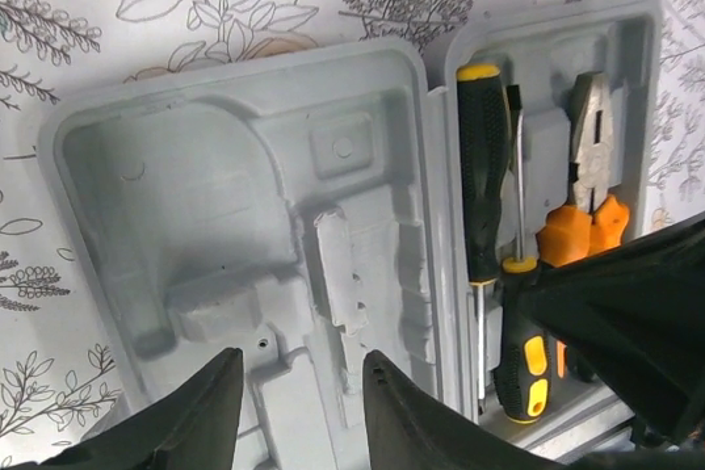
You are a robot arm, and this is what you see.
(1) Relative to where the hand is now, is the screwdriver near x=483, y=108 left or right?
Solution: right
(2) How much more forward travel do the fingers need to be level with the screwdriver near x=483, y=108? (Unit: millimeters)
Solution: approx. 85 mm
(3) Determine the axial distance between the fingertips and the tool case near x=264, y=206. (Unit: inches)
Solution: approx. 2.3 in
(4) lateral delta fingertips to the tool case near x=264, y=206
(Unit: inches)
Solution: 0.5 in to the left
